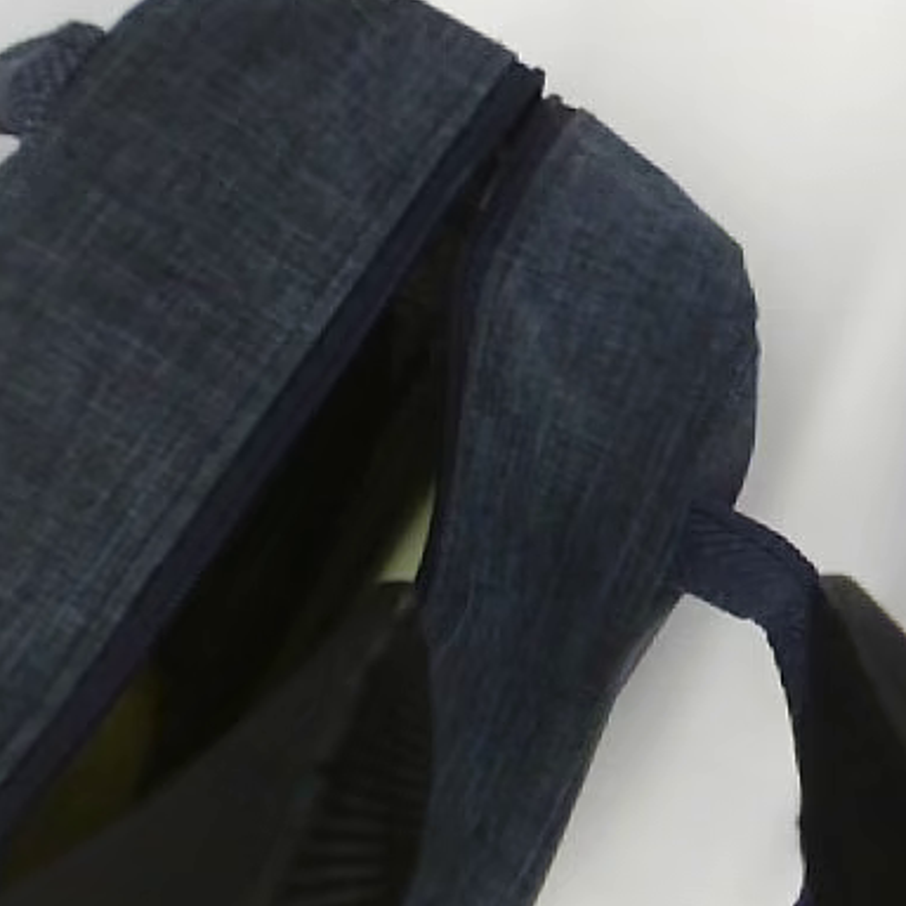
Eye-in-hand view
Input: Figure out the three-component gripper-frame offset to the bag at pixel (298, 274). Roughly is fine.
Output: left 42 mm, up 25 mm, forward 56 mm
